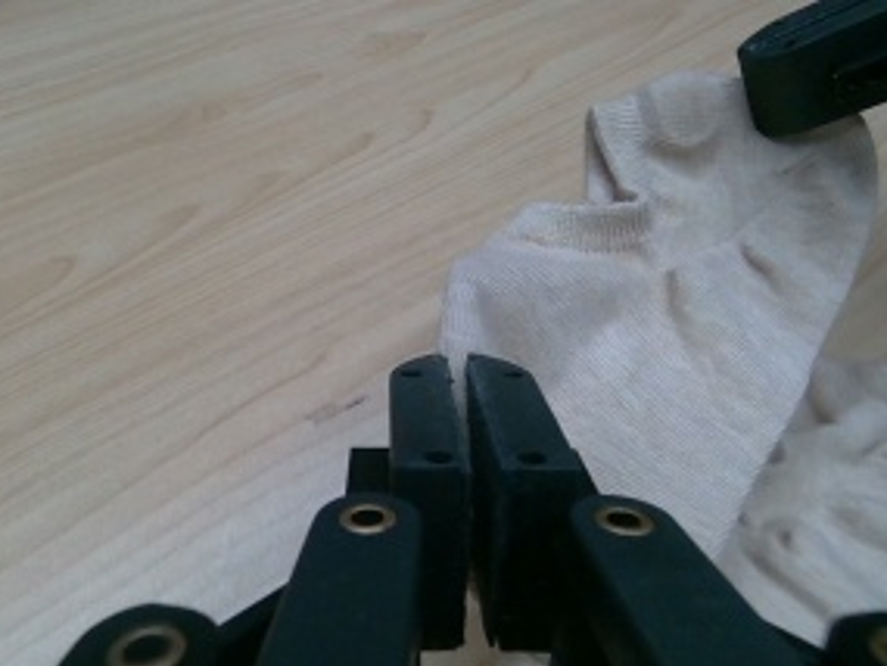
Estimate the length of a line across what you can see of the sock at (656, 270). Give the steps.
Actual size ≈ 7.4 cm
Edges: (533, 205), (814, 353)
Size in the image = √((814 − 533)² + (353 − 205)²) = 318 px
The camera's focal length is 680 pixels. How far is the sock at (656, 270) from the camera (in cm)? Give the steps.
Distance = focal length × actual size ÷ size in the image = 680 × 7.4 ÷ 318 = 15.8 cm
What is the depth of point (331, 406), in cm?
20.6
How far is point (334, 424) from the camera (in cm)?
20.1
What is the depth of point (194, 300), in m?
0.233
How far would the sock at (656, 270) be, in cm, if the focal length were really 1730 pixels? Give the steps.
Distance = focal length × actual size ÷ size in the image = 1730 × 7.4 ÷ 318 = 40.3 cm
